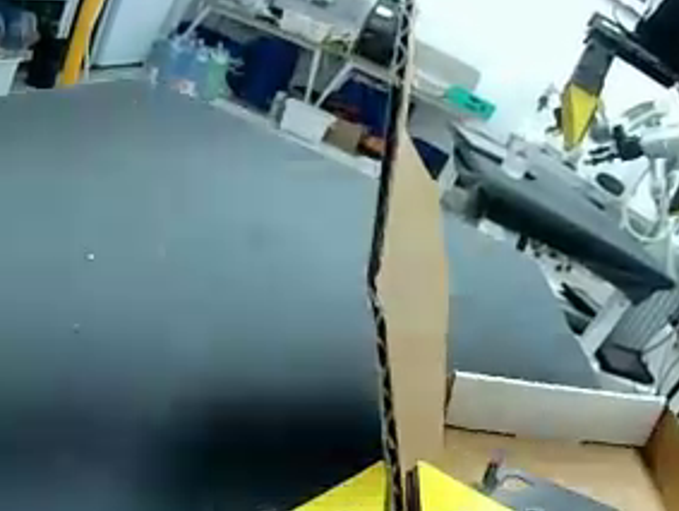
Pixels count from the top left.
depth at the spot at pixel 233,361 (m)	0.26
the spot at pixel 77,373 vs the spot at pixel 296,37 closest	spot at pixel 77,373
nearest pick (the spot at pixel 514,166, the spot at pixel 476,123)	spot at pixel 514,166
the spot at pixel 514,166–the spot at pixel 77,373 distance (m)	1.41
estimated 3D distance, the spot at pixel 557,15 to the spot at pixel 233,361 (m)	5.01
straight-line distance the spot at pixel 476,123 to the spot at pixel 375,32 (m)	1.22
lens-to-spot at pixel 375,32 distance (m)	4.14
the spot at pixel 557,15 camera depth (m)	4.15
